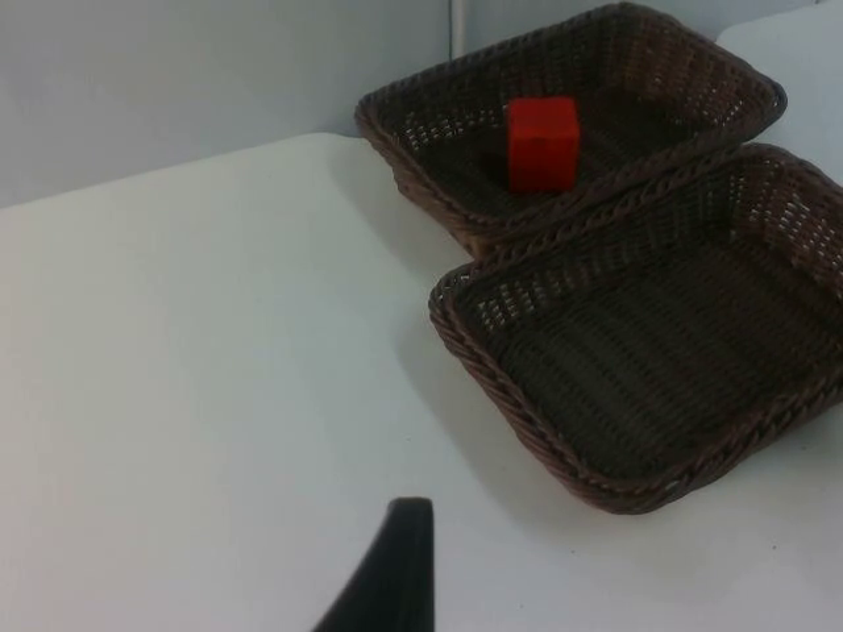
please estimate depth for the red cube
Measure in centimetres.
59.1
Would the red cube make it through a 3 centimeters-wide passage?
No
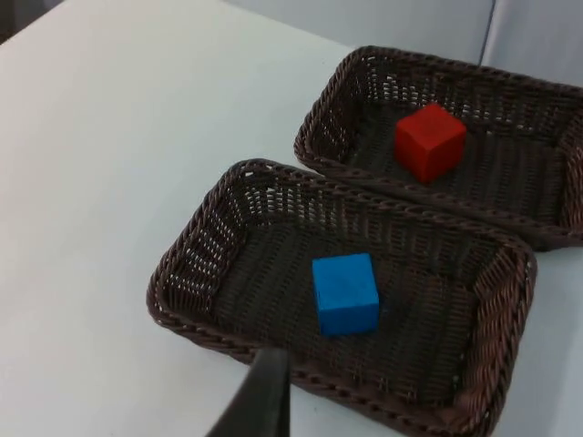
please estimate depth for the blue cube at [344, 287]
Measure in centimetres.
45.1
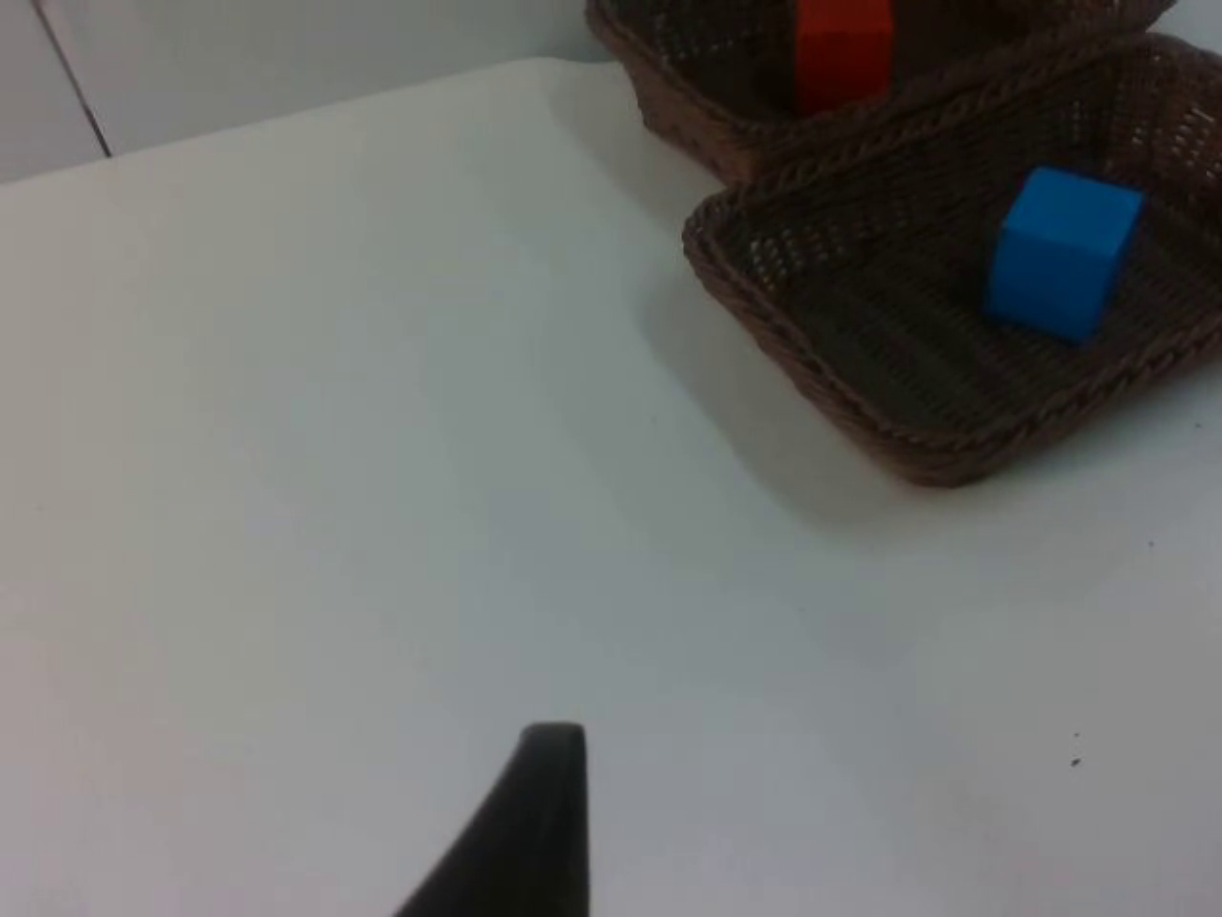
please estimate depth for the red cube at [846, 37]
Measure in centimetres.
61.7
